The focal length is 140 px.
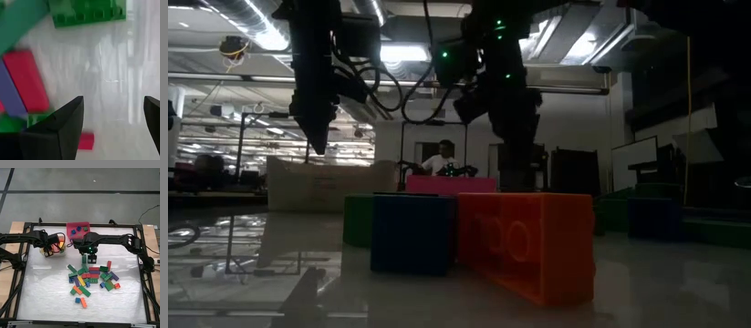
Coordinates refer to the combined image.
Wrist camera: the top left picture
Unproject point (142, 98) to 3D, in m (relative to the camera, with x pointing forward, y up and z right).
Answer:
(0.187, -0.026, 0.085)

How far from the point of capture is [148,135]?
0.722 feet

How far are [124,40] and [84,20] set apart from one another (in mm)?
53

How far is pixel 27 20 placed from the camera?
0.444 ft

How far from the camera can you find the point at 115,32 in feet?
0.488

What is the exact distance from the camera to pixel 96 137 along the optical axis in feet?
0.747

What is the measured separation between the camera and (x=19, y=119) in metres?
0.209

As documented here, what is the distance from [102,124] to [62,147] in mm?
158

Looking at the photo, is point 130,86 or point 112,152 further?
point 112,152

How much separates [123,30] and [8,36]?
0.368 ft

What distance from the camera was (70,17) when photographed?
0.125 meters

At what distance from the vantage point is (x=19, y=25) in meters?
0.138

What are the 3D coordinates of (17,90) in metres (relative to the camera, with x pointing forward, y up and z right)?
(0.175, -0.012, -0.071)

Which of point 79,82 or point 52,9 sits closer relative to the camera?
point 52,9

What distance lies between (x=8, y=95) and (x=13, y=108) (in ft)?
0.066

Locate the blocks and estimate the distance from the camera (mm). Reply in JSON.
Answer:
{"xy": [8, 66], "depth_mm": 159}

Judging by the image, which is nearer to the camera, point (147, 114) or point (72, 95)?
point (147, 114)

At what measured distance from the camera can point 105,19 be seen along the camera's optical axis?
0.122 metres
